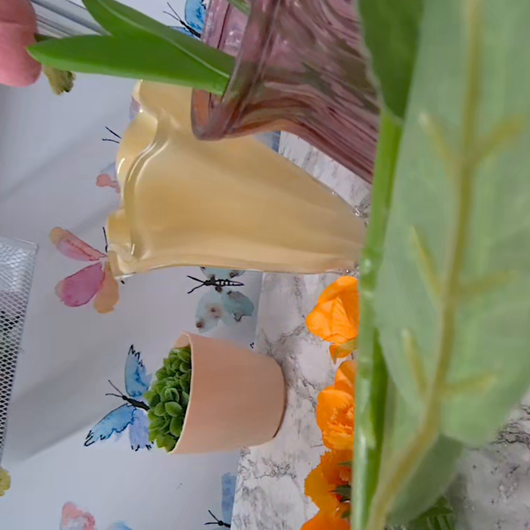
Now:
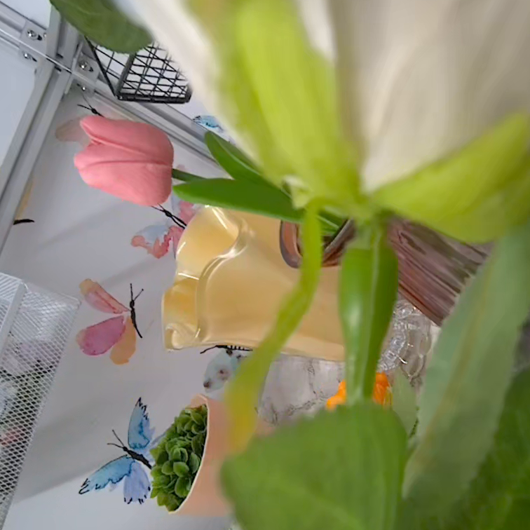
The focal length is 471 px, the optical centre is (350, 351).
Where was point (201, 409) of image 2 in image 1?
[187, 347]
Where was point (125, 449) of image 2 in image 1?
[125, 398]
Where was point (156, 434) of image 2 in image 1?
[152, 379]
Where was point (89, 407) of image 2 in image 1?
[80, 360]
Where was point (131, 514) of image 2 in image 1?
[140, 460]
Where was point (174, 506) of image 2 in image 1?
[171, 446]
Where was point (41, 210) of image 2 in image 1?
out of view
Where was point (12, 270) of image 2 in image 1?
out of view
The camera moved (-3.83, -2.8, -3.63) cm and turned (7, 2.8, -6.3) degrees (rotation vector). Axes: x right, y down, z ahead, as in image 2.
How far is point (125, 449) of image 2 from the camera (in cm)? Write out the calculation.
Same point in image 1: (125, 398)
Lens distortion: small, but non-square pixels can throw off triangulation
Depth ≈ 69.2 cm
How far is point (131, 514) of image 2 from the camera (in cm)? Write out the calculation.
Same point in image 1: (140, 460)
Lens distortion: small, but non-square pixels can throw off triangulation
Depth ≈ 69.2 cm
